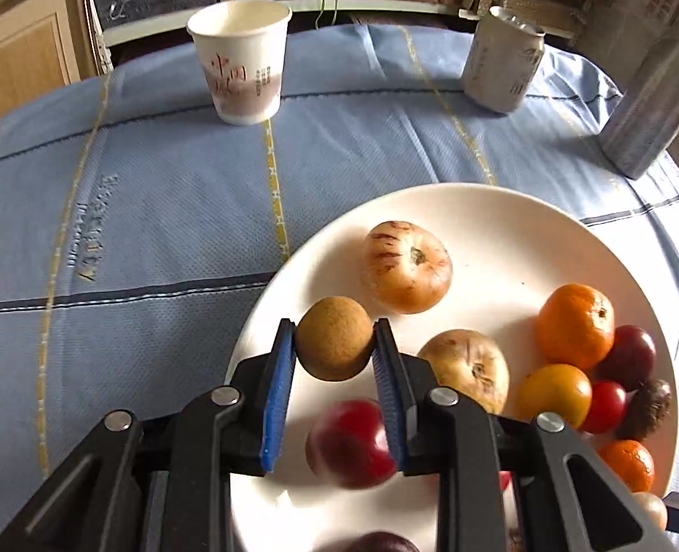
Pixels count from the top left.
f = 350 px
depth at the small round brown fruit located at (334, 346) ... 11 cm.
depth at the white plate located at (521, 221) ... 19 cm.
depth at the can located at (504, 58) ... 23 cm.
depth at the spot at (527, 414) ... 14 cm.
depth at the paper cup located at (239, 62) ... 19 cm.
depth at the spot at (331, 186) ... 22 cm.
